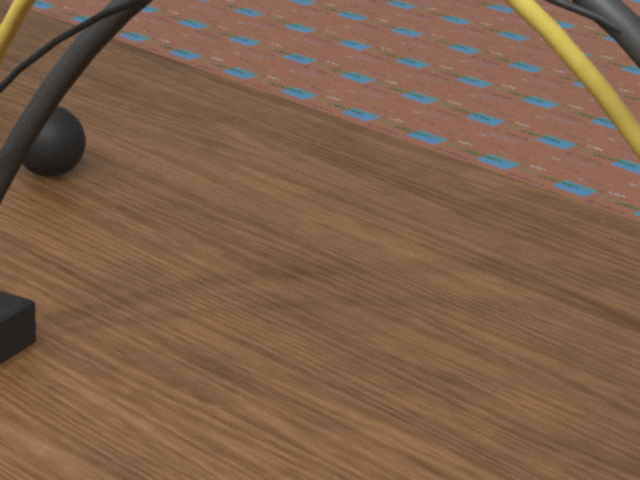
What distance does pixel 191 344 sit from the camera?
952 millimetres

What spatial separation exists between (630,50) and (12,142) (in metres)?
0.357

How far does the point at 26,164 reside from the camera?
3.841 feet

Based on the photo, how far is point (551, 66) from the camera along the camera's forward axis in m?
4.144

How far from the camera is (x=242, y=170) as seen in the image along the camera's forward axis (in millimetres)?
1217

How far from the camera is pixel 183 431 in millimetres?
859

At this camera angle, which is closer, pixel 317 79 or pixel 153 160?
pixel 153 160

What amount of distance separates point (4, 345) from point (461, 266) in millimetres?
307

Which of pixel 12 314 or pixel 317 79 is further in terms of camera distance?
pixel 317 79

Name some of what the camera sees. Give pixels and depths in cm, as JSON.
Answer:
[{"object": "ball", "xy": [57, 145], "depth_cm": 116.0}]

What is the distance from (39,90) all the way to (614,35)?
330mm

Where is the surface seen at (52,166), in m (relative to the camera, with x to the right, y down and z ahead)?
(-0.186, -0.051, 1.166)

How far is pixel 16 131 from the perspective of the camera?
34.33 inches

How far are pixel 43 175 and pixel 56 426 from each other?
0.354m

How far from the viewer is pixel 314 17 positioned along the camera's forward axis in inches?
176.45

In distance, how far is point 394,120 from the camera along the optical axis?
370.8cm

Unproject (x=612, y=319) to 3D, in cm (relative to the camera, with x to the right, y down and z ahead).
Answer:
(17.6, 4.8, 100.5)

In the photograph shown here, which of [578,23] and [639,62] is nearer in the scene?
[639,62]
